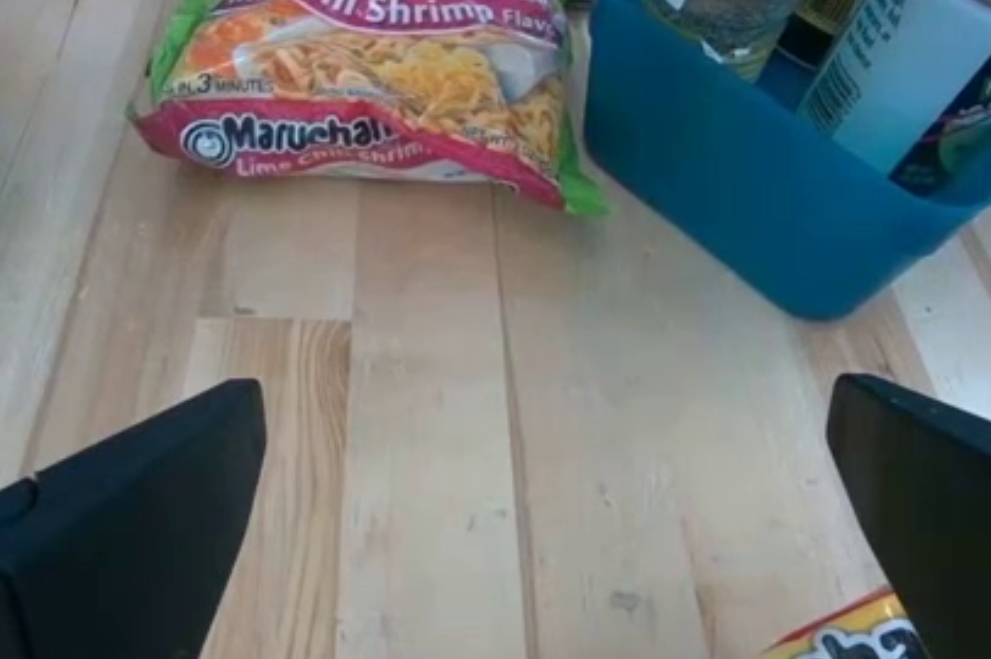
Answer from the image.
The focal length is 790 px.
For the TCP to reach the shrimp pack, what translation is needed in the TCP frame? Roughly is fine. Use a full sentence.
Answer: For the tool tip to get to the shrimp pack, move it 2 inches to the left, 1 inch up and 6 inches forward.
